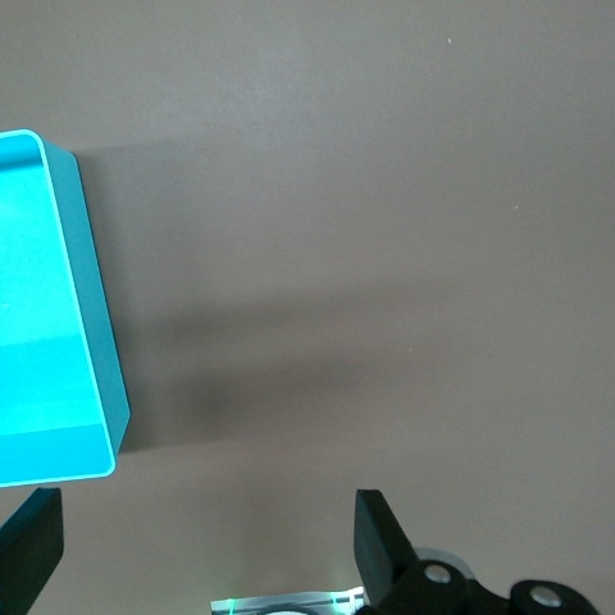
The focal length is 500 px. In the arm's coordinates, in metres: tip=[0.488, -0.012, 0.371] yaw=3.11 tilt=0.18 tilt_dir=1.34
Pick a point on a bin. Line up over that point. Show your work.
Bin: pixel (91, 333)
Where the gripper would land: (245, 277)
Error right in the picture ≈ -0.140 m
Error up in the picture ≈ -0.034 m
Picture right, in the arm's axes = (cos(yaw), sin(yaw)) = (cos(3.11), sin(3.11)) = (-1.000, 0.032)
Picture up, in the arm's axes = (-sin(yaw), cos(yaw)) = (-0.032, -1.000)
Move = error right · picture right + error up · picture up = -0.140 · (-1.000, 0.032) + (-0.034) · (-0.032, -1.000) = (0.141, 0.030) m
Goal = tip + move = (0.488, -0.012) + (0.141, 0.030) = (0.629, 0.018) m
Length of the move = √(0.141² + 0.030²) = 0.144 m
Lined up before the move (within 0.02 m)? 0.144 ≥ 0.02, so no
